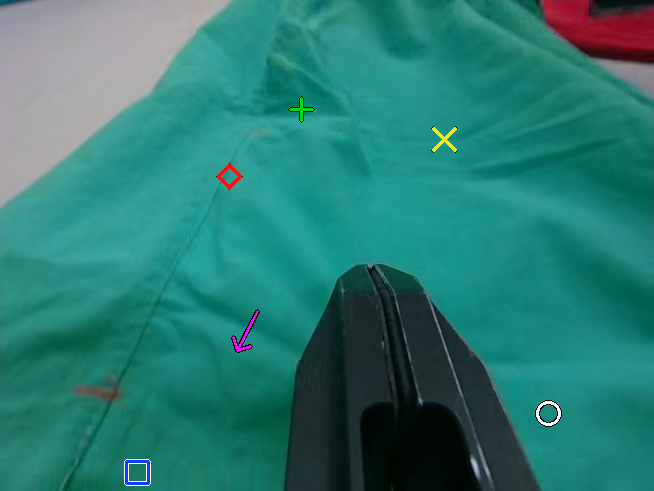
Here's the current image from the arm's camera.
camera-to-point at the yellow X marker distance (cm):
17
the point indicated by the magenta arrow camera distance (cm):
9
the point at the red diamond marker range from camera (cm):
14
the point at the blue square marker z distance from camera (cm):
7
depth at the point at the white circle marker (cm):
9
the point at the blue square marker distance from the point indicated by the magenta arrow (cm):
3
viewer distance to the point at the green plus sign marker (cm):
18
